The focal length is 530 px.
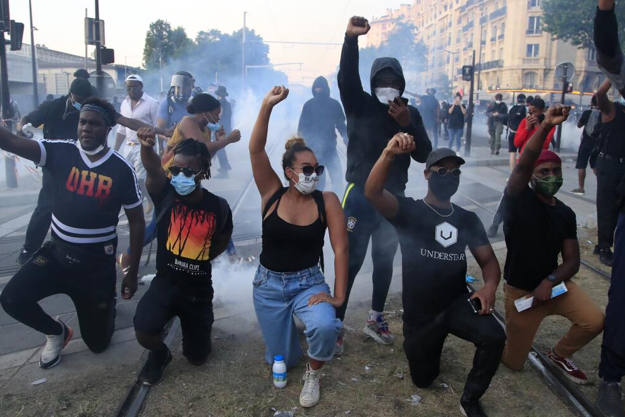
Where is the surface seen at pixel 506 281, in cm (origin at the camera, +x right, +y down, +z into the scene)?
(135, 51, 370)

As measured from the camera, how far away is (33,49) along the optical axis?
89.8ft

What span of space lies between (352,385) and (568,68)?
1355 centimetres

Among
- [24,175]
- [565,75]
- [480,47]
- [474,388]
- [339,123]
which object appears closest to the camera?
[474,388]

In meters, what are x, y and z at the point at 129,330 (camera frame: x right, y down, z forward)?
(-1.43, 0.96, 4.24)

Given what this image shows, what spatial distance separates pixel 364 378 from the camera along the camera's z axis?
3.52 meters

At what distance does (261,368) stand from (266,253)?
2.70 feet

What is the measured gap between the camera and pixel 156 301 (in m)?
3.50

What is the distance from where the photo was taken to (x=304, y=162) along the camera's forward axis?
10.8ft

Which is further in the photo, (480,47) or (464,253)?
(480,47)

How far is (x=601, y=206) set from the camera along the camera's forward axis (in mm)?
5740

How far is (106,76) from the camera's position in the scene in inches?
551

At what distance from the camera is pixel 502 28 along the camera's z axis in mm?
58517

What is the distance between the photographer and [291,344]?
11.6 ft

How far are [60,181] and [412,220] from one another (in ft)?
7.88

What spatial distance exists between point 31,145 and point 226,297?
207 cm

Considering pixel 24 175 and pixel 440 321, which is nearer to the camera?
pixel 440 321

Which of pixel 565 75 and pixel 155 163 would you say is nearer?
pixel 155 163

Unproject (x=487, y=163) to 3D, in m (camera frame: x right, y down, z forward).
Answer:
(4.86, -1.25, 14.73)

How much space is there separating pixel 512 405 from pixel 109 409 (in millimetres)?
2393

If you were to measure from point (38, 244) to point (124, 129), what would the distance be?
2708 mm

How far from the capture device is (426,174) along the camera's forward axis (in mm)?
3287

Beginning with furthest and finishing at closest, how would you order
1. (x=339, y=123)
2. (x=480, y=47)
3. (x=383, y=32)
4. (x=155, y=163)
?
1. (x=480, y=47)
2. (x=383, y=32)
3. (x=339, y=123)
4. (x=155, y=163)
